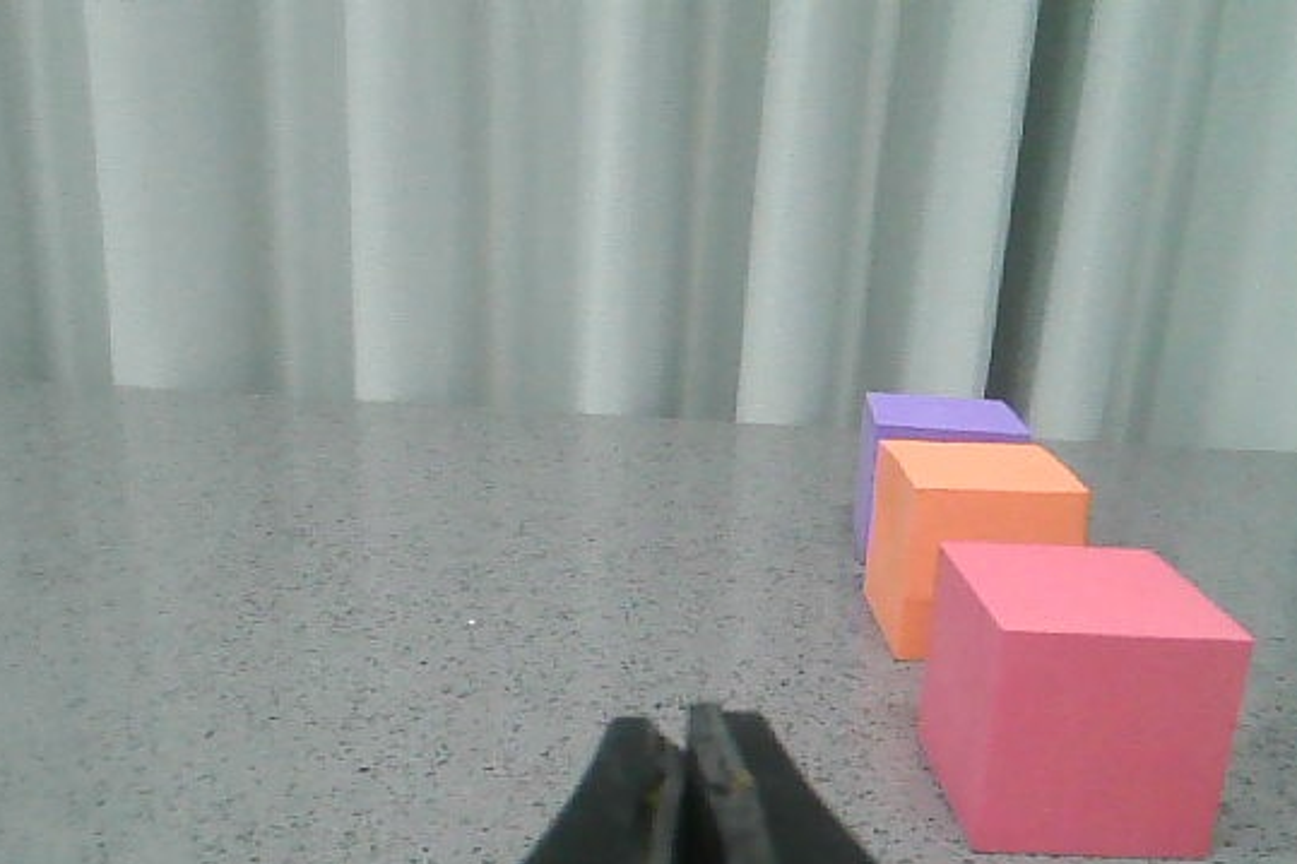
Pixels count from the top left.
Quick one: is the pinkish-red matte cube at 1081,696 under 10 cm wide? Format: JSON
Answer:
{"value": true}
I'd like the distance from the camera to the pinkish-red matte cube at 1081,696. [centimetres] Format: JSON
Answer:
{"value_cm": 28.0}
In terms of distance to the camera, which is greater: the orange cube at 944,492 or the purple cube at 896,415? Format: JSON
Answer:
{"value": "purple cube"}
